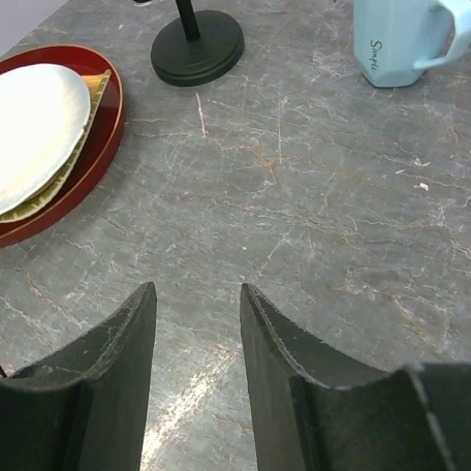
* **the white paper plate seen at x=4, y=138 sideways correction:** 21.9 cm to the left
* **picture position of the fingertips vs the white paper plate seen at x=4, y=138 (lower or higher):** lower
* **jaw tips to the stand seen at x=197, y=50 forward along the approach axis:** 38.3 cm
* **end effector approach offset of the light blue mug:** 25.3 cm
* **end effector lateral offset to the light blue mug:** 16.1 cm to the right
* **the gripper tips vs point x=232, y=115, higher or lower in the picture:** lower
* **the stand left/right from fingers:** 0.2 cm to the left
